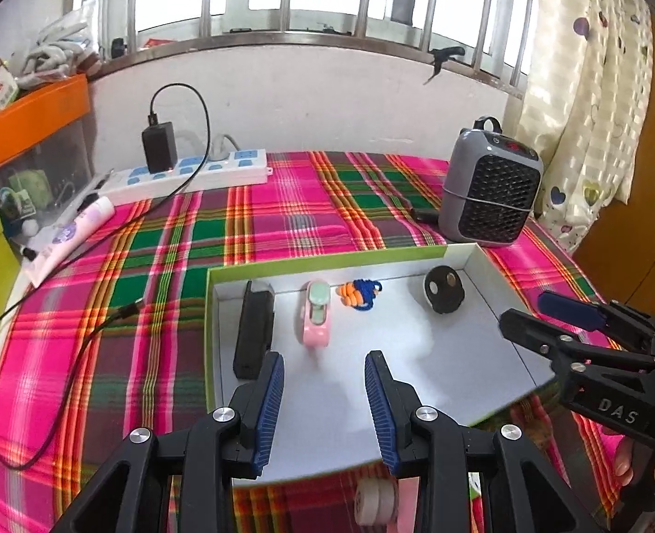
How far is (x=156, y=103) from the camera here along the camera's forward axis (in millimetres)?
387

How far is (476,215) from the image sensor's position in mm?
271

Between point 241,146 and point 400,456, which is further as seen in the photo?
point 241,146

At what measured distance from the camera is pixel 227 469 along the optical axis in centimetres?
5.9

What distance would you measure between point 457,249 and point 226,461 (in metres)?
0.248

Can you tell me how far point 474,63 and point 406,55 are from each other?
18.6 cm

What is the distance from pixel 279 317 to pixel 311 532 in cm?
15.0

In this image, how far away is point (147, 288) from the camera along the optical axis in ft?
0.715

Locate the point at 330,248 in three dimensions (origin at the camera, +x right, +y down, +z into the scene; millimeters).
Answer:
(3, -18, 277)

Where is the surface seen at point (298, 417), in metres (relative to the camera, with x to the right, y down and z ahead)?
(-0.017, 0.091, 0.155)

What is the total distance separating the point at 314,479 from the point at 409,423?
9.7 cm

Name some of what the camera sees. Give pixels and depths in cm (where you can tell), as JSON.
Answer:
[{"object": "black bar", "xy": [252, 331], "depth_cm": 16.8}, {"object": "cable", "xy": [106, 324]}, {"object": "charger", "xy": [194, 175], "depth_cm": 33.1}, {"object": "grey heater", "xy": [491, 194], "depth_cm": 25.4}, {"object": "tube", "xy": [68, 236]}]

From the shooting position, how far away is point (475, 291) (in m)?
0.249

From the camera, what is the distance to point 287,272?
0.700 ft

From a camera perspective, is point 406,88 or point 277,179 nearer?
point 277,179

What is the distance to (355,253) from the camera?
0.218 meters

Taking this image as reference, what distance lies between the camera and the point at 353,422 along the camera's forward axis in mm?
156
